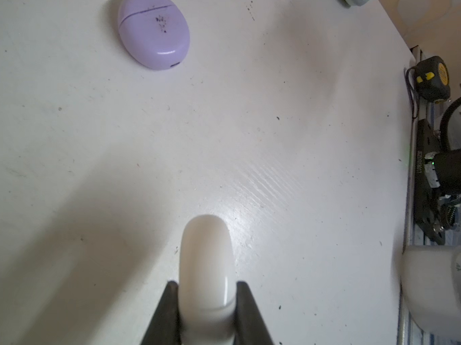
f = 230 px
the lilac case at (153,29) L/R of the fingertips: Left
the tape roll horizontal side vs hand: Right
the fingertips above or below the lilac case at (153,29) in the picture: Below
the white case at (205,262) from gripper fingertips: 1 inch
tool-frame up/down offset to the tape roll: Down by 5 inches
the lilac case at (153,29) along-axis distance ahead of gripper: 4 inches
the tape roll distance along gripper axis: 3 inches
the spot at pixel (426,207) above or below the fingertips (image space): Above
